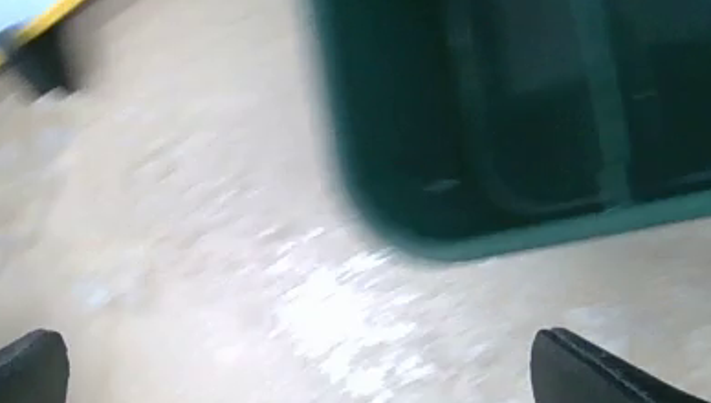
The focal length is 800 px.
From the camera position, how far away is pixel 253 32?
0.32 metres

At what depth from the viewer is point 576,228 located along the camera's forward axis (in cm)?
19.1

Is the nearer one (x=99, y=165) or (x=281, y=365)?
(x=281, y=365)

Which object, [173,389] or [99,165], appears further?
[99,165]

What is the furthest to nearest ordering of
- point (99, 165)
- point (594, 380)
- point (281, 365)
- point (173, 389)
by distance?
point (99, 165) > point (173, 389) > point (281, 365) > point (594, 380)

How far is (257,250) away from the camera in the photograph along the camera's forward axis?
1.024 feet

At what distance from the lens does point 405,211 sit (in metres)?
0.21

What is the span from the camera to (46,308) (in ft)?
1.20

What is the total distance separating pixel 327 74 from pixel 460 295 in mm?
105

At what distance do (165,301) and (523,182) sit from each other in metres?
0.16

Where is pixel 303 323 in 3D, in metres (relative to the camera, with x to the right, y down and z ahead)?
(-0.020, 0.047, 0.301)

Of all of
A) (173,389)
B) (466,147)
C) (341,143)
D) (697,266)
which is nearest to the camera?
(341,143)

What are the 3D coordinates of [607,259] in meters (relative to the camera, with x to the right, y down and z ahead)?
(0.078, 0.018, 0.251)

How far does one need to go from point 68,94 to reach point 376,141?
204 millimetres

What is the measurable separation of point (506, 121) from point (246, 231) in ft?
0.36

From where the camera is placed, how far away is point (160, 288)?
0.34 meters

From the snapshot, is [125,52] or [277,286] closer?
[277,286]

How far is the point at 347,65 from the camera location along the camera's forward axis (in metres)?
0.21

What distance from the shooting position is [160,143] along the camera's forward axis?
33.7cm

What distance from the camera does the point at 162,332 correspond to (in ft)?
1.09

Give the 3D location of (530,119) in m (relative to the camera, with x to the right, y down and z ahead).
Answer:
(0.055, -0.026, 0.261)

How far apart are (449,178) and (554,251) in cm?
4.2

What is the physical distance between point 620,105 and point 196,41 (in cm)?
17.0
